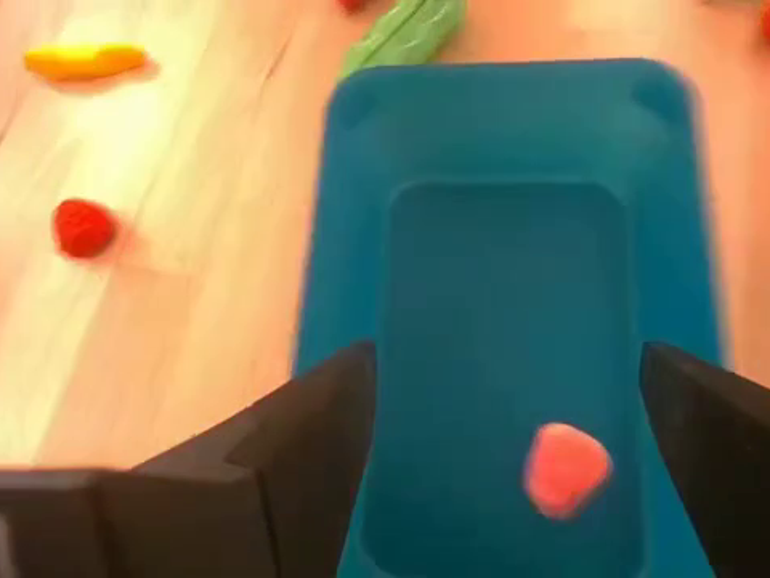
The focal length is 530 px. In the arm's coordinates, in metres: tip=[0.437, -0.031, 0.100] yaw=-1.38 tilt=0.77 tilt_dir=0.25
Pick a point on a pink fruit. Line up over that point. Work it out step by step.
Pink fruit: pixel (567, 466)
Where the gripper would land: (493, 443)
Gap right in the picture ≈ 0.024 m
Gap up in the picture ≈ -0.012 m
Picture right, in the arm's axes = (cos(yaw), sin(yaw)) = (cos(-1.38), sin(-1.38)) = (0.190, -0.982)
Picture up, in the arm's axes = (-sin(yaw), cos(yaw)) = (0.982, 0.190)
Move = gap right × picture right + gap up × picture up = 0.024 × (0.190, -0.982) + (-0.012) × (0.982, 0.190) = (-0.007, -0.026) m
Goal = tip + move = (0.437, -0.031) + (-0.007, -0.026) = (0.430, -0.057) m
Distance to move = √((-0.007)² + (-0.026)²) = 0.027 m
Lined up already (within 0.02 m)? 0.027 ≥ 0.02, so no
